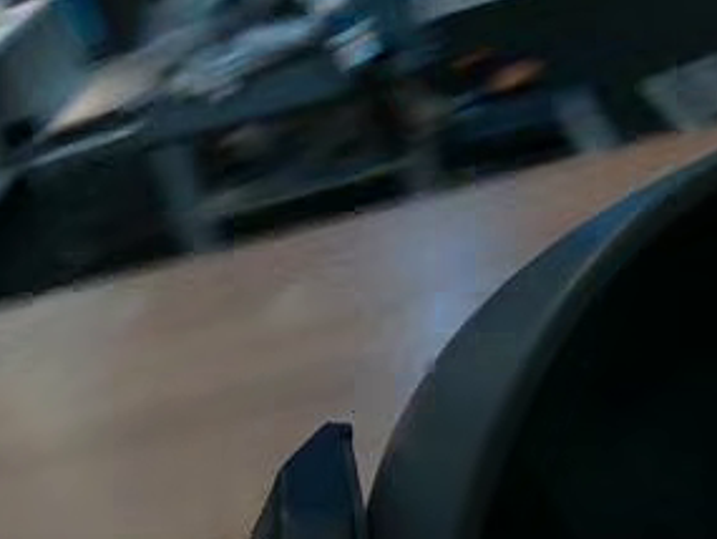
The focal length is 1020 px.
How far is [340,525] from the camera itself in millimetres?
80

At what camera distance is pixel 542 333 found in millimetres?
74

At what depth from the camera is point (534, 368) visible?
0.241 feet

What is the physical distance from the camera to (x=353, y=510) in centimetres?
8.3
